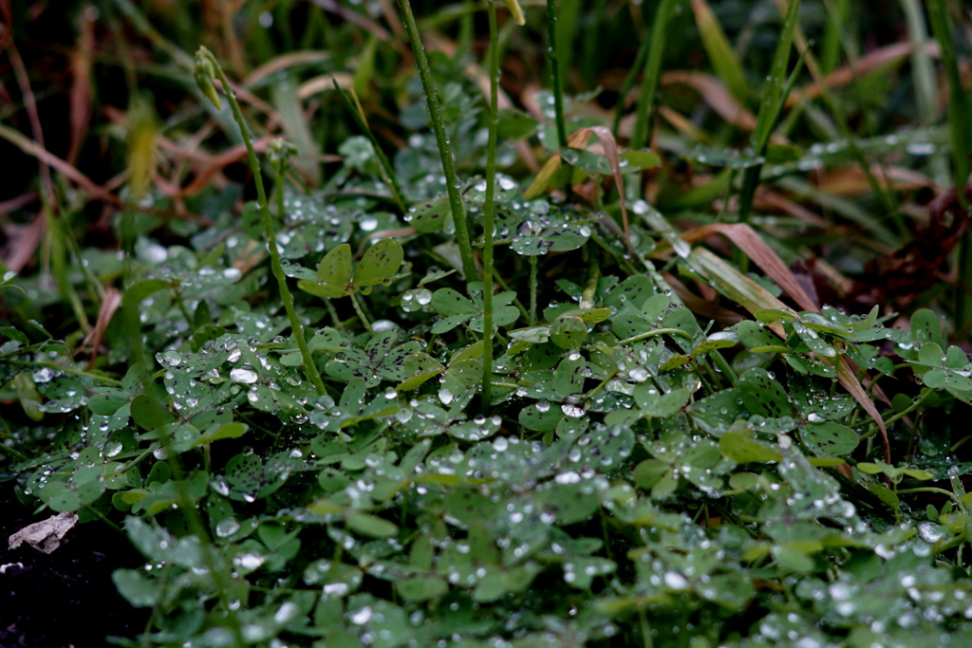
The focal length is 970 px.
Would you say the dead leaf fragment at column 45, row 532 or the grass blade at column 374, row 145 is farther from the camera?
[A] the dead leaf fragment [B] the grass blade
B
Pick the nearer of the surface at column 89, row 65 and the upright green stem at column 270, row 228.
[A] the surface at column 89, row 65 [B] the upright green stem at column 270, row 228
B
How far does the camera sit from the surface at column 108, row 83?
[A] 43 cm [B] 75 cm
A
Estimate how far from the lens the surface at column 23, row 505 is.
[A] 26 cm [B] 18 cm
A
